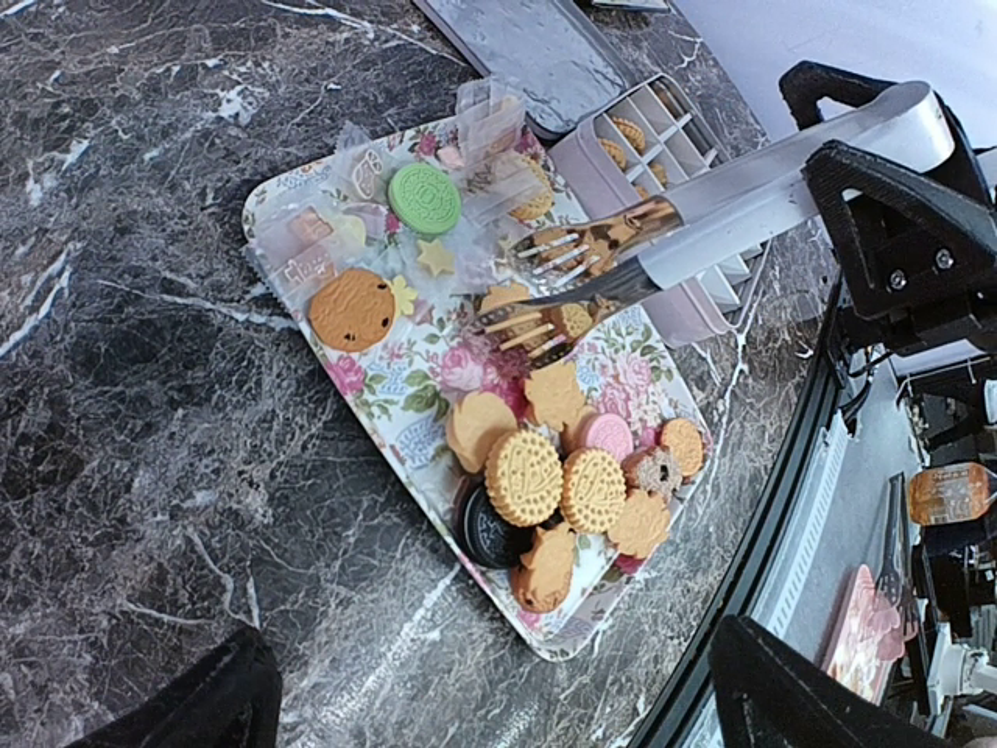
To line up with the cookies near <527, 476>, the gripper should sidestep right.
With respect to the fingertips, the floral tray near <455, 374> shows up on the left side of the frame.
